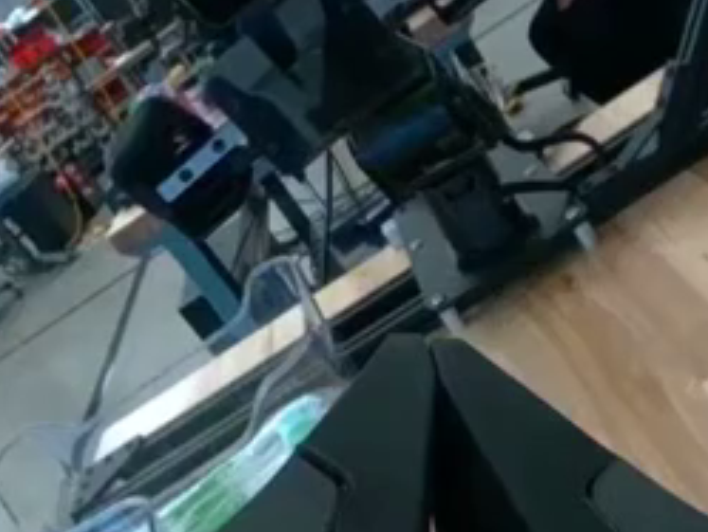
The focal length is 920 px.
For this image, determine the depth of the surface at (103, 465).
About 0.75 metres from the camera.
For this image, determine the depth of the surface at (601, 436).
About 0.46 metres from the camera.
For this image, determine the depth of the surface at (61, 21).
About 5.15 metres from the camera.
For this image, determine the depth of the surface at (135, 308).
About 4.30 metres from the camera.
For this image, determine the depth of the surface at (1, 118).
About 5.19 metres from the camera.
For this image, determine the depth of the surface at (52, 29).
About 5.15 metres from the camera.
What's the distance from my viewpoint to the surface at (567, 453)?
I'd estimate 0.08 metres.
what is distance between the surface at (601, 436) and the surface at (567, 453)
I'd say 0.40 metres.
